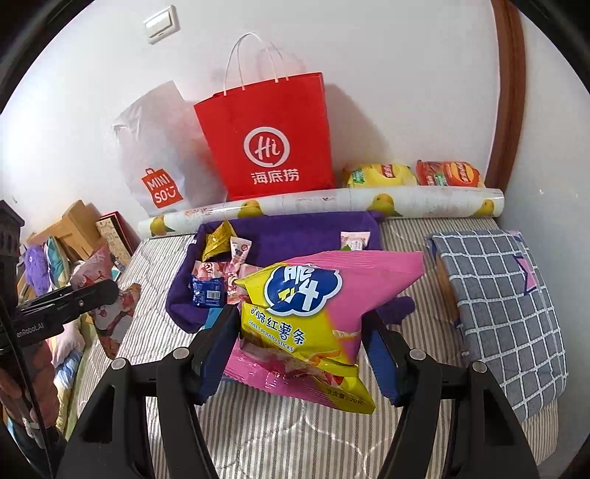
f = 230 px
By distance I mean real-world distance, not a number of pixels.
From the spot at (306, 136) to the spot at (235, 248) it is 9.0in.
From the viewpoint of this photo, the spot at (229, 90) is 14.7in away.
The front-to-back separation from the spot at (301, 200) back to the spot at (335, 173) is 4.9in.
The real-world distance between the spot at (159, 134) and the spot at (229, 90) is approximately 6.7in.
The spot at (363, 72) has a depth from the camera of 13.6in.
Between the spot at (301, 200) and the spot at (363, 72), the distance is 12.2in.
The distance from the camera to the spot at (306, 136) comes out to 14.1in.
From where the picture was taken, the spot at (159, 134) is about 12.9in away.
